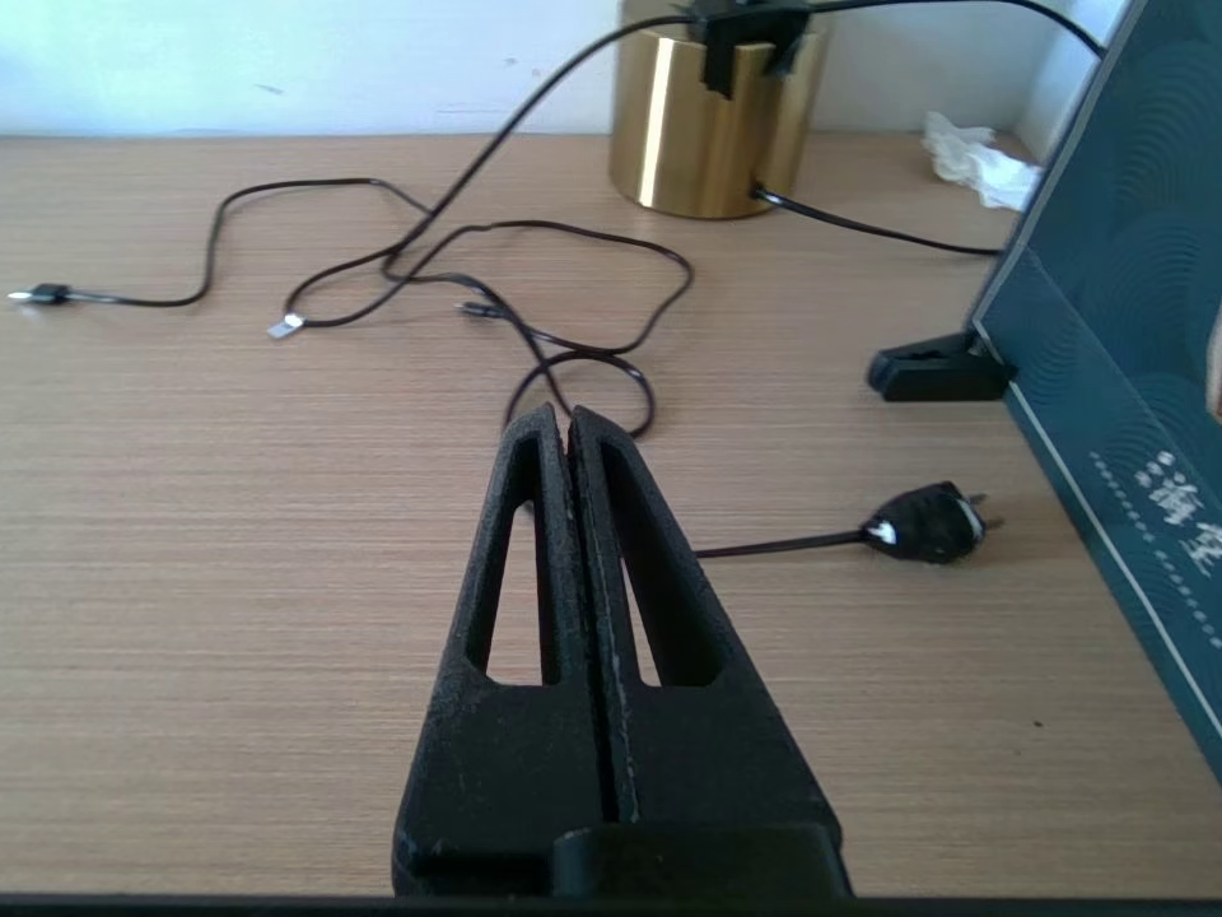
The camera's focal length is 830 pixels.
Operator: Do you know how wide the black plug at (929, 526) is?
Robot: 33mm.
